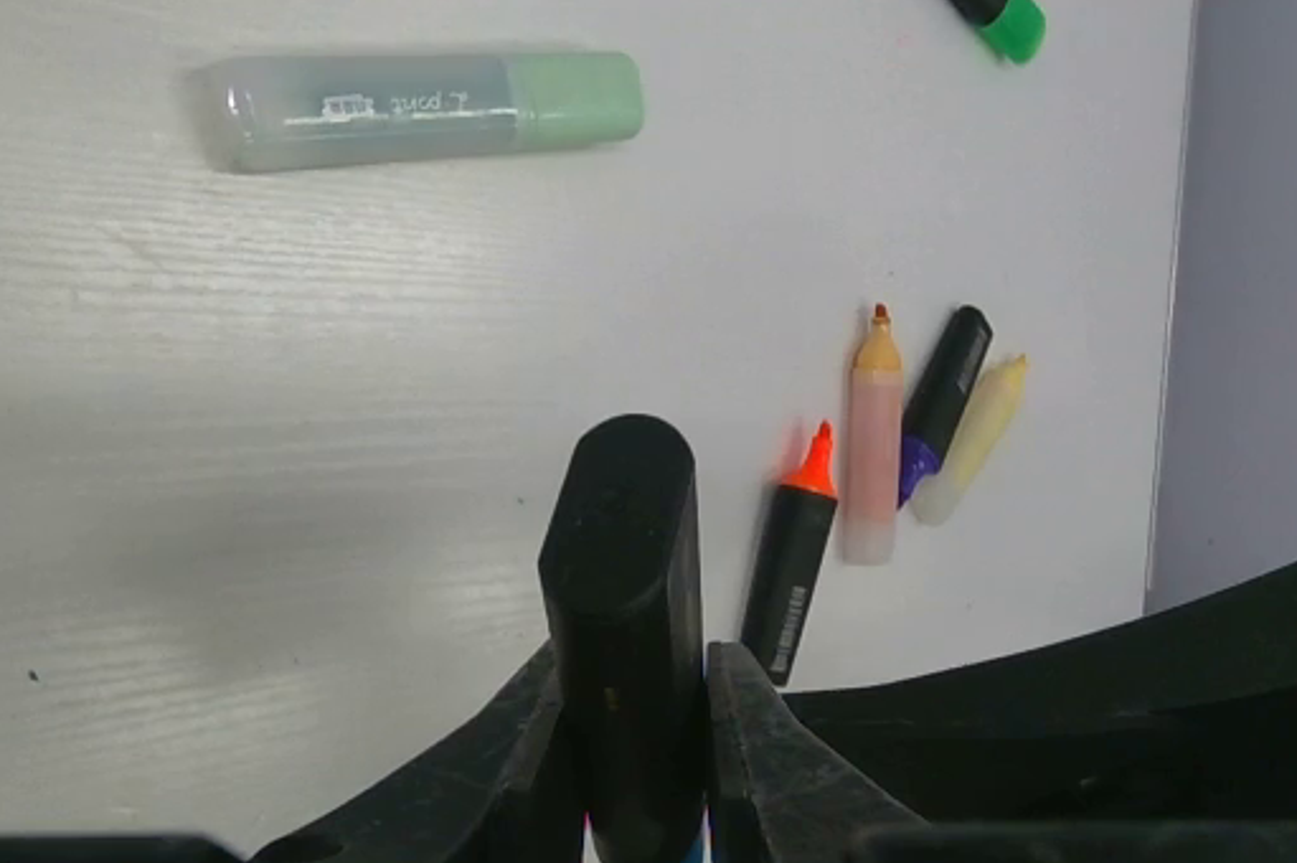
Estimate the green cap at pixel column 574, row 97's real width, not how big it looks in the image. 2.4 centimetres or so.
Along the viewing direction, how far away is the black highlighter barrel at pixel column 620, row 585? Depth: 9.4 centimetres.
Give me the depth of the green cap at pixel column 574, row 97. The camera is 26.6 centimetres from the green cap at pixel column 574, row 97.
